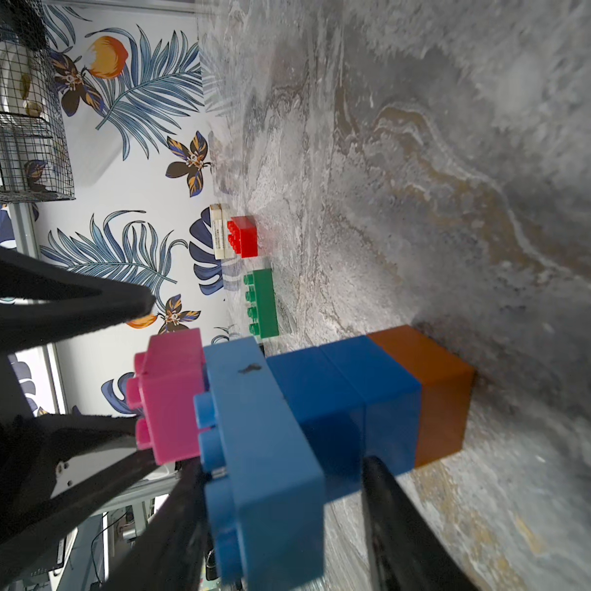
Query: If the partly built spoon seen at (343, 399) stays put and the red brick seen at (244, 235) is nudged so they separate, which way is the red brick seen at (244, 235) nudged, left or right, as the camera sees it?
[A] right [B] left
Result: B
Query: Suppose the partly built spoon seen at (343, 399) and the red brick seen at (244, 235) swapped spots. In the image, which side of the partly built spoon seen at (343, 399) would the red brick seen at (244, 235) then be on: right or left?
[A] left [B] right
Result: B
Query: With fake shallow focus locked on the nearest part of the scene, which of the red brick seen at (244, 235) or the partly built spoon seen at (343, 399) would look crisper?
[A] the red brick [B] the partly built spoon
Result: B
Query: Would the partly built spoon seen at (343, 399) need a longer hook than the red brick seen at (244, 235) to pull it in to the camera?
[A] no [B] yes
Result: A
